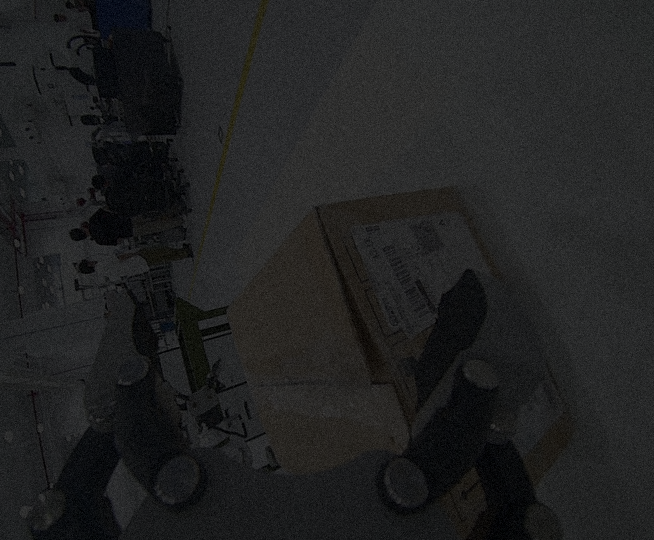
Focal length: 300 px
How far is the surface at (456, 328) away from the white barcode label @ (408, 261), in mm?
134

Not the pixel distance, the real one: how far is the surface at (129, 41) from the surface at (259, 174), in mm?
2254

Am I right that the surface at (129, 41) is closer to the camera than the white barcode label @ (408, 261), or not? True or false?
False

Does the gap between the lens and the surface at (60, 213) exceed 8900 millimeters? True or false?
False

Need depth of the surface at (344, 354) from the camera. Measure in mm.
204

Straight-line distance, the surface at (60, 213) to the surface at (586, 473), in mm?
8247

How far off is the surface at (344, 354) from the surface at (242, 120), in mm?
2466

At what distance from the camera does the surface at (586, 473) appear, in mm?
247

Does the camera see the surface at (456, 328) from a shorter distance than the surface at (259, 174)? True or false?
True

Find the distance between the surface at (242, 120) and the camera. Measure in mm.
2243

